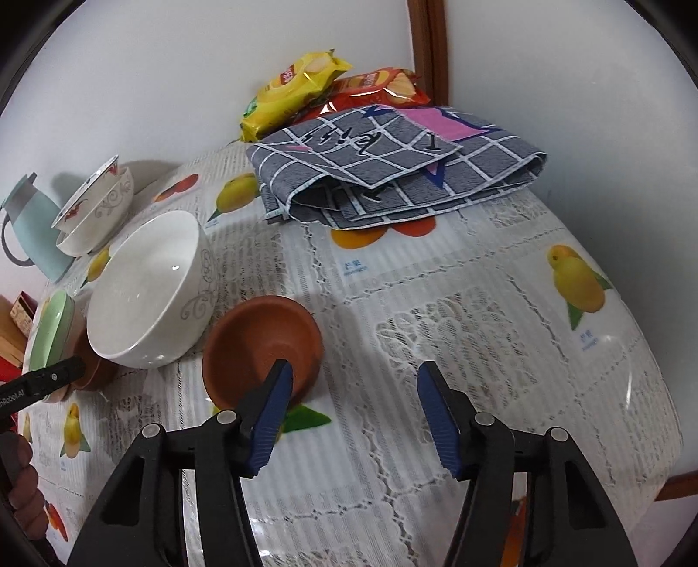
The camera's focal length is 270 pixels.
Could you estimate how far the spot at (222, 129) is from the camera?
385 millimeters or so.

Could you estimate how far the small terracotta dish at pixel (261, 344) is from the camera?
154 millimeters or so.

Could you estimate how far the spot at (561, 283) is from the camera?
151 millimeters or so.

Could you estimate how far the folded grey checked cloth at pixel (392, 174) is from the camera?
190 millimeters or so.

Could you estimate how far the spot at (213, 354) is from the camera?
137 millimeters or so.

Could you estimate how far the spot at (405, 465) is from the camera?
115 millimeters or so.

